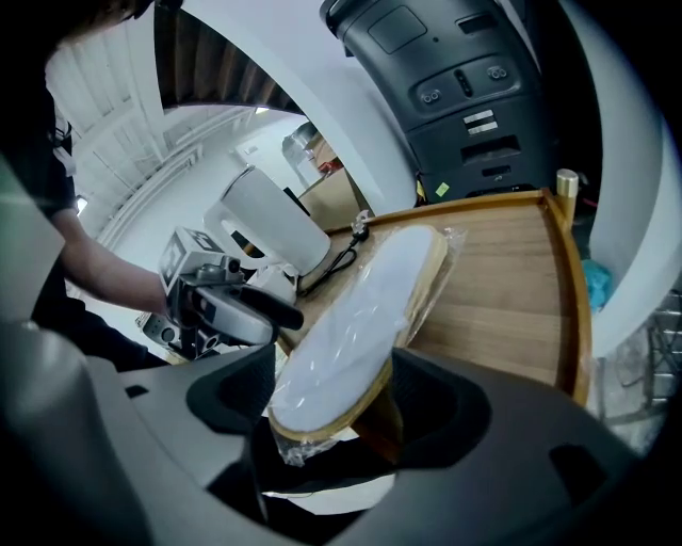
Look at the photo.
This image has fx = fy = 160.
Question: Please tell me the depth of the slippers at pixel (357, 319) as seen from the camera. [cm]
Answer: roughly 14.8 cm

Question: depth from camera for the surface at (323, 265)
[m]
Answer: roughly 0.371 m

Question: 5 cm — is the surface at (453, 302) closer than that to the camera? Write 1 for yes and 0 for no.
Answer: 0

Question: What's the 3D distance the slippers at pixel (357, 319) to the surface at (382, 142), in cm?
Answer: roughly 82.5 cm

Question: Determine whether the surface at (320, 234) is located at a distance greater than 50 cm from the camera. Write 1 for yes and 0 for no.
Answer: 0

